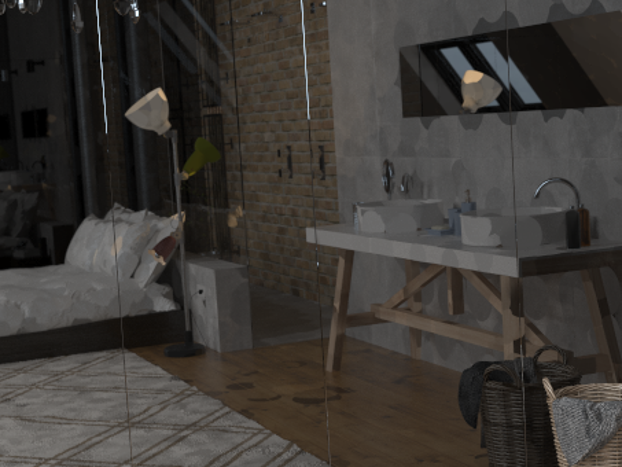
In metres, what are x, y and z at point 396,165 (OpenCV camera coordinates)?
(0.28, -0.22, 4.02)

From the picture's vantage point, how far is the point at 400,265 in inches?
159

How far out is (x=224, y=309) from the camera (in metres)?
3.81

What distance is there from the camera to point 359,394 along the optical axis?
401 cm

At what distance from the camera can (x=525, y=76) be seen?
4.19 metres

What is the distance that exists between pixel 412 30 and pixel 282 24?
46 centimetres

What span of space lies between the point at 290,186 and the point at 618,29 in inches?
53.2

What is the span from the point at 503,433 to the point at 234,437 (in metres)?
0.99

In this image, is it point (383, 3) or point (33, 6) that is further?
point (383, 3)

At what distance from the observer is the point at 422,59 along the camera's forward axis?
13.2 feet

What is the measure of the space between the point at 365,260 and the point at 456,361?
0.49 m

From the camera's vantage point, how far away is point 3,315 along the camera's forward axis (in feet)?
11.6

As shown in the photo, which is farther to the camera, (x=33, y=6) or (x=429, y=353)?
(x=429, y=353)

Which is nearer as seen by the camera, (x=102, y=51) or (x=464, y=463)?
(x=102, y=51)

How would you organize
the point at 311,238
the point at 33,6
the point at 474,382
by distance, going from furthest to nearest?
1. the point at 474,382
2. the point at 311,238
3. the point at 33,6

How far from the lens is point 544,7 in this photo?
4206mm

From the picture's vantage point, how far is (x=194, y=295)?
3.76m

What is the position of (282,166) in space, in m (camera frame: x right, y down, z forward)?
(-0.09, -0.21, 3.85)

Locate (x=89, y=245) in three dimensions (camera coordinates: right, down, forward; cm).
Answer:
(-66, 4, 362)

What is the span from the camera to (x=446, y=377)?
415 centimetres

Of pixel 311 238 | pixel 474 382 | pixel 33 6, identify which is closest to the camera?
pixel 33 6

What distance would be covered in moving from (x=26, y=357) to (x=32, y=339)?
55 mm

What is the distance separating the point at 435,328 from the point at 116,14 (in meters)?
1.48
